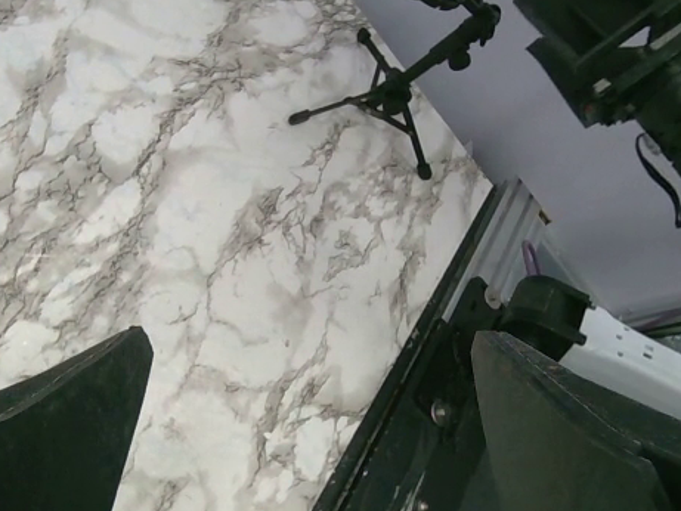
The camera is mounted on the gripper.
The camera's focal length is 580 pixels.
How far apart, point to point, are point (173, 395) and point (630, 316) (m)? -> My estimate is 0.723 metres.
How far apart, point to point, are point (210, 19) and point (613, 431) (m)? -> My estimate is 0.585 metres.
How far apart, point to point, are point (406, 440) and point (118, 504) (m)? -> My estimate is 0.283 metres.
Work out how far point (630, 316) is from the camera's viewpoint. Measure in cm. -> I'd say 88.2 centimetres.
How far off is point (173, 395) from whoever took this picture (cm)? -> Approximately 44.2 centimetres.
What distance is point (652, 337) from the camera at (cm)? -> Estimated at 87.7 centimetres.
